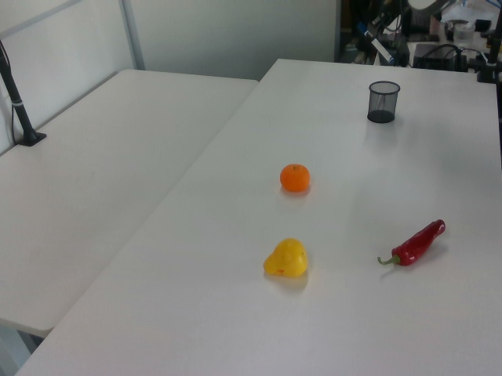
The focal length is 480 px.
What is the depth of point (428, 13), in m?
1.054
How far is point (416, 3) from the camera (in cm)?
104.8
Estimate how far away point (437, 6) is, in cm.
102.8
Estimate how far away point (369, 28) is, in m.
1.292
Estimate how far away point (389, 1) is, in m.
1.208
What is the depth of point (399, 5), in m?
1.200
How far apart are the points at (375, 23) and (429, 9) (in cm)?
21.8
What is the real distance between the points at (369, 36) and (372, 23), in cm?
8.4
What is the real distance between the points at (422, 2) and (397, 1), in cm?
17.1
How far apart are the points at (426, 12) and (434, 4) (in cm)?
3.2
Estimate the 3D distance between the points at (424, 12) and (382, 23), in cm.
22.5
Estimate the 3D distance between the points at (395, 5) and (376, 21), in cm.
6.1
